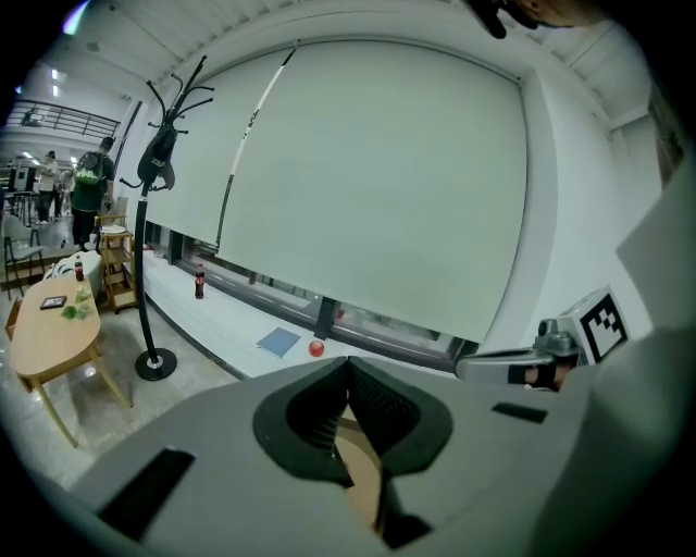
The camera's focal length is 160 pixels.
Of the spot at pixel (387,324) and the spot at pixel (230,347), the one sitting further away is the spot at pixel (387,324).
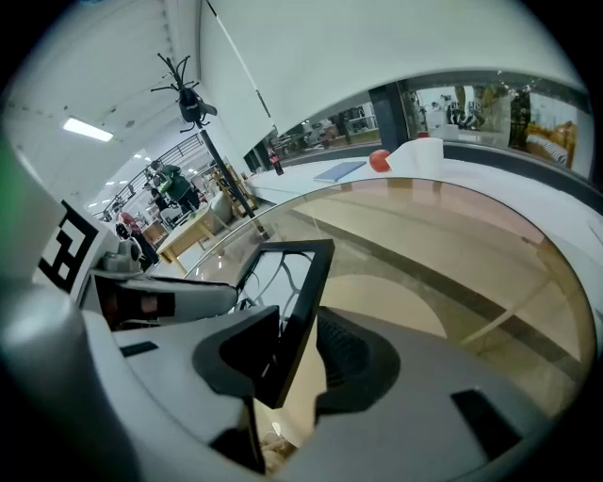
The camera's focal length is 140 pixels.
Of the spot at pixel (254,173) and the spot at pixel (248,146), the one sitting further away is the spot at pixel (254,173).
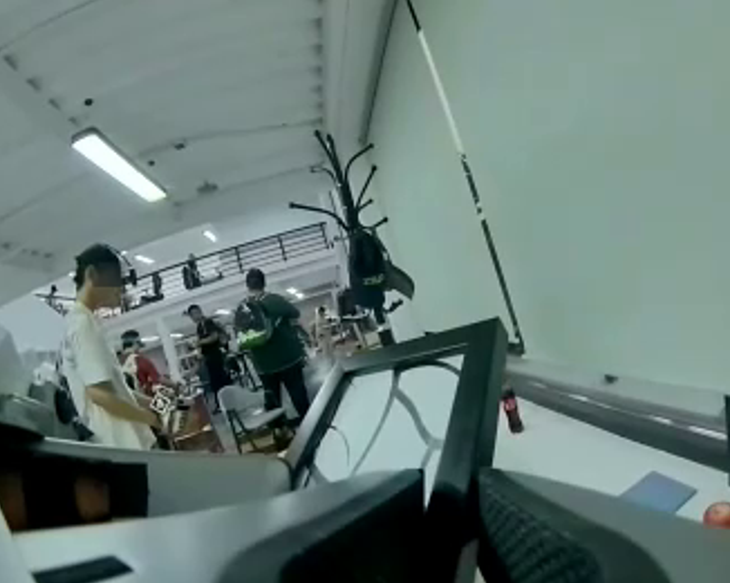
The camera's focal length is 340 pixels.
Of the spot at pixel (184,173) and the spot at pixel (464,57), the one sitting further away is the spot at pixel (184,173).
